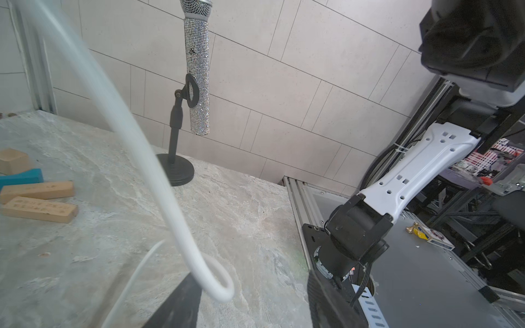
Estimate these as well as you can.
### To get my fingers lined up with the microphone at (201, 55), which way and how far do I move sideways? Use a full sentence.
The sideways correction needed to align the end effector with the microphone at (201, 55) is 0.094 metres left.

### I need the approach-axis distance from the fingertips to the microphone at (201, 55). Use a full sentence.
The microphone at (201, 55) lies ahead of the gripper tips, along the gripper axis, by 0.310 metres.

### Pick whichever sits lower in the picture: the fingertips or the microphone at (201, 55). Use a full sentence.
In the picture, the fingertips appear lower than the microphone at (201, 55).

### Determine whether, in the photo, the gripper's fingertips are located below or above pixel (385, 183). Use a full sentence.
In the photo, the gripper's fingertips are below pixel (385, 183).

